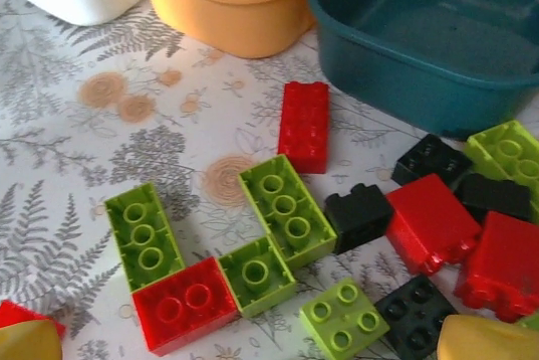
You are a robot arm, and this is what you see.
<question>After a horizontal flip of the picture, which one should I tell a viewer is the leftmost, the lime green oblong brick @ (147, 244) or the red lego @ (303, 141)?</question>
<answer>The red lego</answer>
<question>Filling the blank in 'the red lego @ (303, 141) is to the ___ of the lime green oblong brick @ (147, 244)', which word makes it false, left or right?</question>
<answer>Left</answer>
